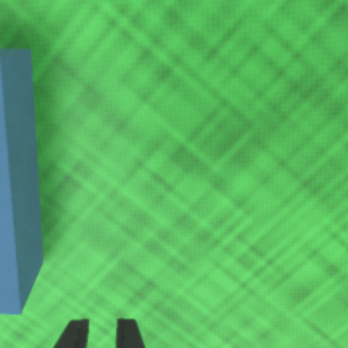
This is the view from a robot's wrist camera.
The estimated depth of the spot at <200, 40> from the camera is 6.5 inches.
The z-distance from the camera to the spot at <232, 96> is 6.8 inches.
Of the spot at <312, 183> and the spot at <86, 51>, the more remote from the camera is the spot at <312, 183>.
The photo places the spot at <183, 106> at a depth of 6.8 inches.
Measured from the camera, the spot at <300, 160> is 7.3 inches away.
